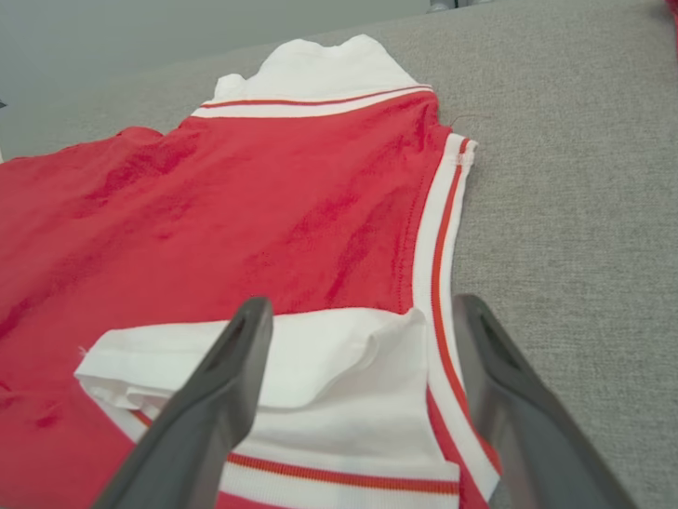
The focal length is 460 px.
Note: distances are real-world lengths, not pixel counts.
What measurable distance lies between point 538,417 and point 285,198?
19.1 centimetres

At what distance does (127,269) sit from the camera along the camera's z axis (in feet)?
0.816

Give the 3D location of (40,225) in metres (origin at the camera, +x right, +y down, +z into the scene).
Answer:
(-0.197, -0.019, 0.305)

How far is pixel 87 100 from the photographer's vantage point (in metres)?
0.461

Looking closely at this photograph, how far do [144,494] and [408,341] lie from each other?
118 millimetres

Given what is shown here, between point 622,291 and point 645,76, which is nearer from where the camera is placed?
point 622,291

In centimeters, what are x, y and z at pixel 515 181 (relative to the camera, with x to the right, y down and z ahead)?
(8.3, -3.4, 21.4)

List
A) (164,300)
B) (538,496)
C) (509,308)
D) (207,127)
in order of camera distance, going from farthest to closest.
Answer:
(207,127) > (164,300) > (509,308) > (538,496)

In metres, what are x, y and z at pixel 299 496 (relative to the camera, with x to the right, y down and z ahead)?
(-0.013, 0.080, 0.149)

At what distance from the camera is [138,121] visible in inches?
15.04

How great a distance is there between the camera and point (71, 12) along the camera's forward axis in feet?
2.775

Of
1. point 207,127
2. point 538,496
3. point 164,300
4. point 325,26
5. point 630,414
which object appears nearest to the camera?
point 538,496

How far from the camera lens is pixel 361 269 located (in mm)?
202

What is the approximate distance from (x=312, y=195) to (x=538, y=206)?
0.107m

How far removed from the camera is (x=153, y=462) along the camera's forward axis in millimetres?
67

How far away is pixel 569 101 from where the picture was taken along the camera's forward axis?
0.243m

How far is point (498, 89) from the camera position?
10.52 inches

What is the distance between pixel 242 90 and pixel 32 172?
182mm

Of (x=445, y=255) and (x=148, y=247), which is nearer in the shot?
(x=445, y=255)

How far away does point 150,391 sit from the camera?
6.34 inches

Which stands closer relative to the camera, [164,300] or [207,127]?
[164,300]

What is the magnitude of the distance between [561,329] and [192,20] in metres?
0.850

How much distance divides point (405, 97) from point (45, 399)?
23.9 centimetres
